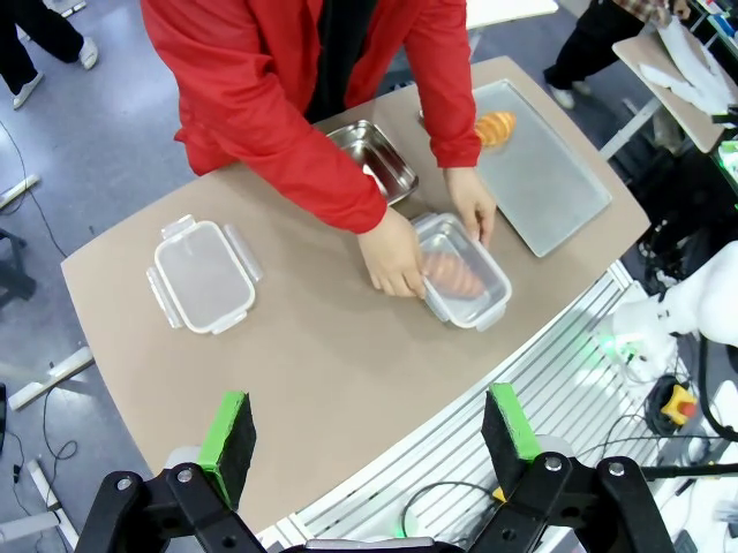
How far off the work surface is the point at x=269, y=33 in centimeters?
It's 32.8 cm up.
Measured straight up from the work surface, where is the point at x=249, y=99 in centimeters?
It's 28.0 cm up.
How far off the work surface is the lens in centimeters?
It's 67.7 cm up.
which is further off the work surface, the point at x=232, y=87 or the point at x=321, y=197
The point at x=232, y=87 is higher.
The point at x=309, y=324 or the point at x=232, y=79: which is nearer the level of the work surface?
The point at x=309, y=324 is lower.
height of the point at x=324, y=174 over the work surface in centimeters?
It's 20.6 cm up.
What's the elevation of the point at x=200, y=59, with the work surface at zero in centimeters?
It's 33.0 cm up.
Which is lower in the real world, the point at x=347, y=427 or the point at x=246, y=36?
The point at x=347, y=427 is lower.
